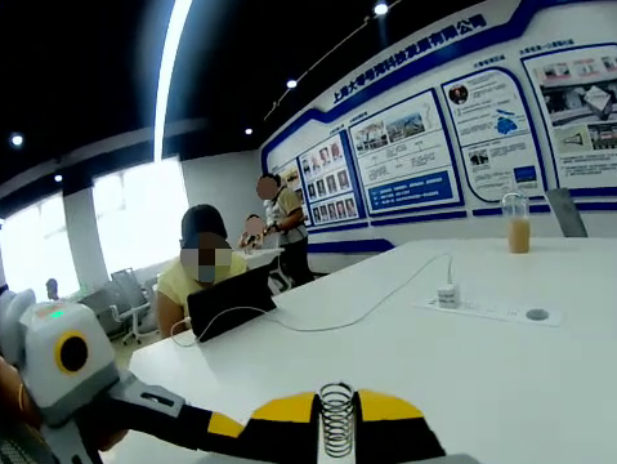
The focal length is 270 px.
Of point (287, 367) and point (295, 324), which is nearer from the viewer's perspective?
point (287, 367)

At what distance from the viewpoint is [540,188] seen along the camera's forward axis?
4.626 feet

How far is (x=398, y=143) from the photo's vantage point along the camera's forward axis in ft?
7.99

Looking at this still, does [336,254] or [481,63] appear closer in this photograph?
[481,63]

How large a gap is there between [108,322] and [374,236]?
164.96 inches

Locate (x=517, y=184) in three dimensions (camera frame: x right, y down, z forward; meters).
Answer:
(1.532, -0.409, 1.570)

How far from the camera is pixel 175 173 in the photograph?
168.78 inches

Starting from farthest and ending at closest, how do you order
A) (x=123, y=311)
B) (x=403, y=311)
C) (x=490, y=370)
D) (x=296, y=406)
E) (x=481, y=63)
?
1. (x=123, y=311)
2. (x=481, y=63)
3. (x=403, y=311)
4. (x=490, y=370)
5. (x=296, y=406)

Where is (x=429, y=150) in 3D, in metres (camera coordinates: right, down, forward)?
(1.053, -0.760, 2.178)

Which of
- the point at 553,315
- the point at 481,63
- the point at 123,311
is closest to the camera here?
the point at 553,315

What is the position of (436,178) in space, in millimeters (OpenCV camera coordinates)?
(1118, -504, 2200)

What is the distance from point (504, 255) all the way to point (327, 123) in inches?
117.79

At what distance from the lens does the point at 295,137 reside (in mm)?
3874

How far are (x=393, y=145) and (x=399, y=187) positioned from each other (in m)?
0.44

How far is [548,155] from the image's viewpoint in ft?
4.24

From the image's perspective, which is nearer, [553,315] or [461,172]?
[553,315]

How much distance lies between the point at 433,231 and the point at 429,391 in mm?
2370

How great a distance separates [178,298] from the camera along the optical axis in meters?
0.86

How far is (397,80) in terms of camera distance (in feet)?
7.30

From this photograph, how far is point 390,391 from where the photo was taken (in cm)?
26.3

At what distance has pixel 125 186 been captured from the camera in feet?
12.48

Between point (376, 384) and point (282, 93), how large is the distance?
165.15 inches

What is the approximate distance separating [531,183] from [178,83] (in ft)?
12.58
